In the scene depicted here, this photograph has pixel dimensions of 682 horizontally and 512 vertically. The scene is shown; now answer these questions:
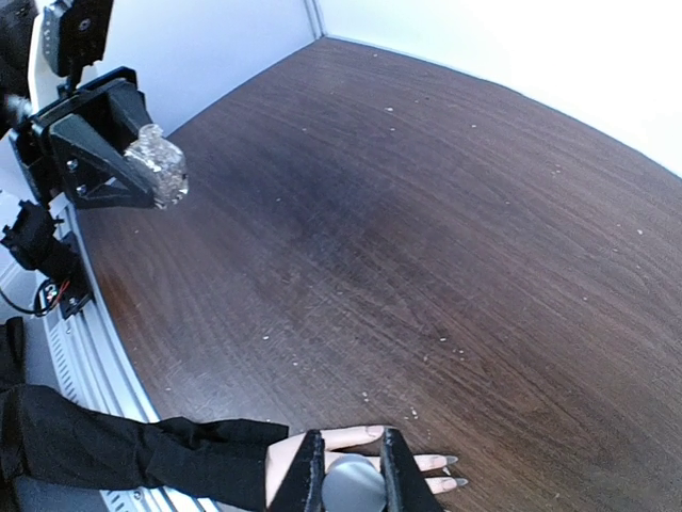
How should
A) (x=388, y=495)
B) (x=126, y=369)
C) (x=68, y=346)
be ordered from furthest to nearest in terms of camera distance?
(x=68, y=346) > (x=126, y=369) > (x=388, y=495)

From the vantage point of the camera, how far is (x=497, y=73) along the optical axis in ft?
1.840

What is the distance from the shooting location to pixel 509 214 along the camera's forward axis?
1.306 ft

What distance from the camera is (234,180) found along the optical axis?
0.525 meters

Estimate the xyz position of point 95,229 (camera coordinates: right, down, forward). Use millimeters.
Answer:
(-451, -42, 544)

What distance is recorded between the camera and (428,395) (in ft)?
1.011

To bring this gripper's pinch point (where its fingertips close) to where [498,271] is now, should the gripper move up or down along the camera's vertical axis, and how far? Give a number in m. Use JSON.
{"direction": "up", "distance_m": 0.035}

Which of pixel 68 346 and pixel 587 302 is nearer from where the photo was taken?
pixel 587 302

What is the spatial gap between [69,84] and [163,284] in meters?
0.325

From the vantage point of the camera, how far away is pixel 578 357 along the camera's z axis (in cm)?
29.2

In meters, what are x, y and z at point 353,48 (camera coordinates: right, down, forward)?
(0.016, -0.452, 0.712)

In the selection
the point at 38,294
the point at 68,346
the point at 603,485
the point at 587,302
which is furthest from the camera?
the point at 38,294

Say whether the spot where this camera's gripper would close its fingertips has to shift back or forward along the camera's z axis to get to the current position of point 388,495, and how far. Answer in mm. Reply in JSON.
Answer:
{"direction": "back", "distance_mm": 30}

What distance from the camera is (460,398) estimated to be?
11.83 inches

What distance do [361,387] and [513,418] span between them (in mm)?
144

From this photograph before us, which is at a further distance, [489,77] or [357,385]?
[489,77]

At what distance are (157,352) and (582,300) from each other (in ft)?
1.589

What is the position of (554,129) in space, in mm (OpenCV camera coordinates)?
(318, -188, 466)

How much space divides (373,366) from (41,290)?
60.1 cm

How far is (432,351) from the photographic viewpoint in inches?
13.02

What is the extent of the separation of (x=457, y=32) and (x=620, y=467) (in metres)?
0.690

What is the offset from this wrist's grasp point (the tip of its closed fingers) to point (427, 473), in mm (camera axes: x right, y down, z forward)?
(68, 131, 171)

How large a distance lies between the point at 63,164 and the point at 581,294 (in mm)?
460

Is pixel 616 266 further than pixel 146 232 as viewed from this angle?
No

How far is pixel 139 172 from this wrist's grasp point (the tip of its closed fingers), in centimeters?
16.9

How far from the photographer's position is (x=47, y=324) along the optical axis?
440 millimetres

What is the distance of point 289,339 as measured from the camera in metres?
0.365
